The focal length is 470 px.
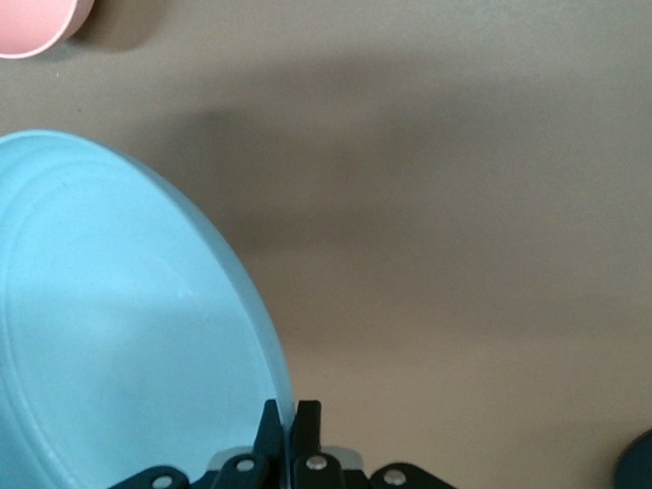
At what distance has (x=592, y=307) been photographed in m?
0.387

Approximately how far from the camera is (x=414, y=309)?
1.365ft

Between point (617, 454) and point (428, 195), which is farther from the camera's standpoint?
point (617, 454)

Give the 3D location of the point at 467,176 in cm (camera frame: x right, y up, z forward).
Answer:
(10.8, 5.2, 36.2)

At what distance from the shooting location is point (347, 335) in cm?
44.0

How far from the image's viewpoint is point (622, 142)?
33.3 centimetres

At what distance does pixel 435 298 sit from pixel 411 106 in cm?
16.3

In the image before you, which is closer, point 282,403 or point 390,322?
point 282,403

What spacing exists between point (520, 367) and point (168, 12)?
1.359 ft

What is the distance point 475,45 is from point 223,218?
24.0 centimetres

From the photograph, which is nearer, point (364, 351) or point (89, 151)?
point (89, 151)

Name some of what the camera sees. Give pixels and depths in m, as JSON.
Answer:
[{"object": "blue plate", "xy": [102, 335], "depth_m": 0.209}]

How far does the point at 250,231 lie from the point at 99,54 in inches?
7.27

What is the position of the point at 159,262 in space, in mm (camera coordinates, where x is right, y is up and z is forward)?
(-70, -8, 197)

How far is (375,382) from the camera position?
45.6 centimetres

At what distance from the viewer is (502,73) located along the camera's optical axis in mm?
329

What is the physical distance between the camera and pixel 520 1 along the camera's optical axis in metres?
0.310

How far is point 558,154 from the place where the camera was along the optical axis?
0.344 m
